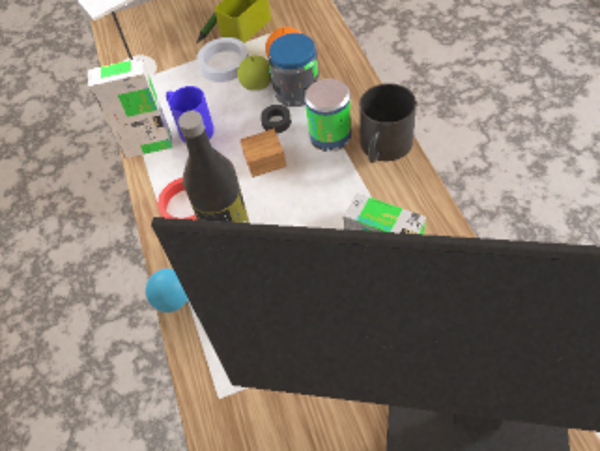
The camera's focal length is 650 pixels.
1. Quick one: depth of the jar at (292, 68)? Tell me briefly.
It's 44.3 in away.
2. Looking at this photo, what's the depth of the box at (131, 107)? Tell me briefly.
It's 42.5 in away.
3. How far is the can at (328, 115) from where the picture was taken? Tell me briefly.
Looks like 41.7 in.
4. Can you tell how far the spot at (326, 255) is from the camera? Tell me briefly.
Depth: 20.8 in.
5. What's the camera's distance to the spot at (245, 47)? Tell me briefly.
I'd estimate 50.3 in.
